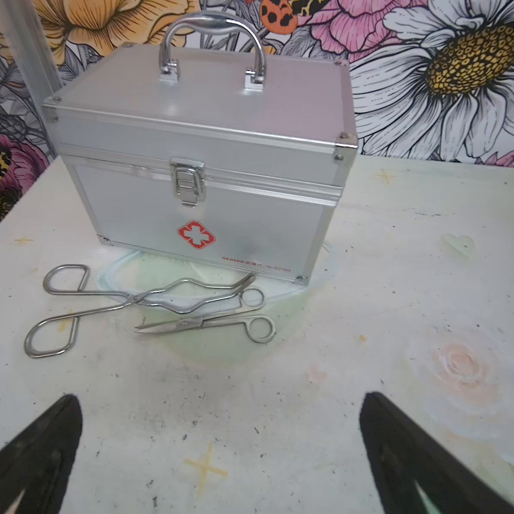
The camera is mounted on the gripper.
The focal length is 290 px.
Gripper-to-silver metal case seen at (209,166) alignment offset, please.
13 millimetres left and 37 millimetres up
